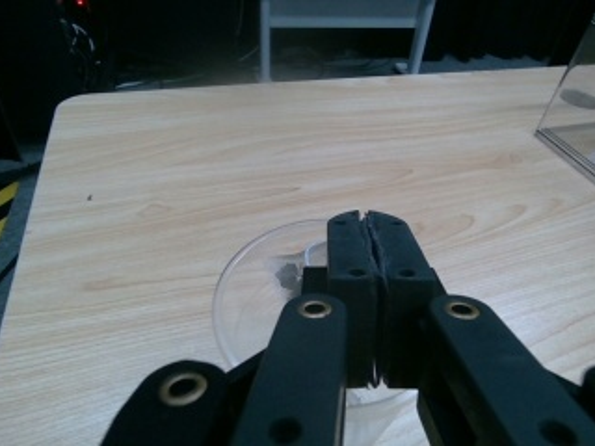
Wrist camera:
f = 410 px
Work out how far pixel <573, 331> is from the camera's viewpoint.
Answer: 0.223 metres
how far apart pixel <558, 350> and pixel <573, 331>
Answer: 0.019 metres
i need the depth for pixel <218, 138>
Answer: 0.347 metres
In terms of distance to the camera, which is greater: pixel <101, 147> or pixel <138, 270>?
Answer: pixel <101, 147>
